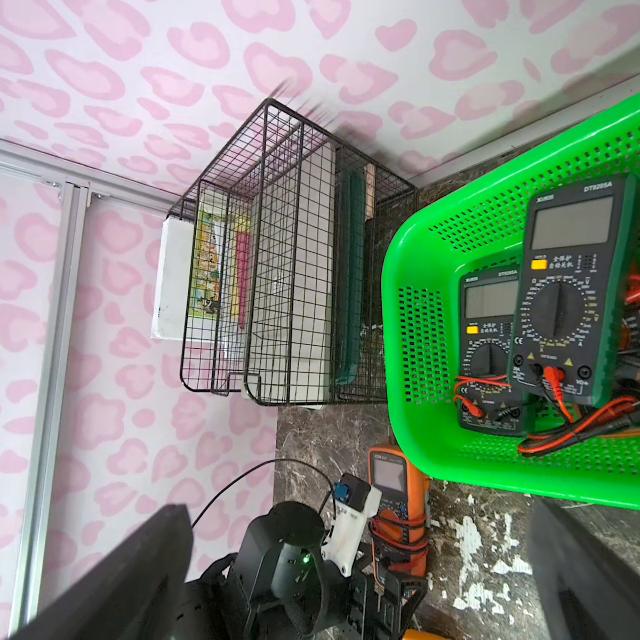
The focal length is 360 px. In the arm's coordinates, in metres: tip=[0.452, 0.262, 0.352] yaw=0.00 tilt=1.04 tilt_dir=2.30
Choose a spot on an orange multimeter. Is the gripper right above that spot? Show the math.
Orange multimeter: pixel (395, 525)
Where the gripper would land: (635, 452)
Error right in the picture ≈ -0.263 m
Error up in the picture ≈ -0.101 m
Picture right, in the arm's axes = (cos(yaw), sin(yaw)) = (cos(0.00), sin(0.00)) = (1.000, 0.000)
Picture up, in the arm's axes = (-sin(yaw), cos(yaw)) = (0.000, 1.000)
Move = error right × picture right + error up × picture up = -0.263 × (1.000, 0.000) + (-0.101) × (0.000, 1.000) = (-0.263, -0.101) m
Goal = tip + move = (0.452, 0.262) + (-0.263, -0.101) = (0.189, 0.161) m
Length of the move = √((-0.263)² + (-0.101)²) = 0.282 m
Lined up (within 0.02 m)? 0.282 ≥ 0.02, so no
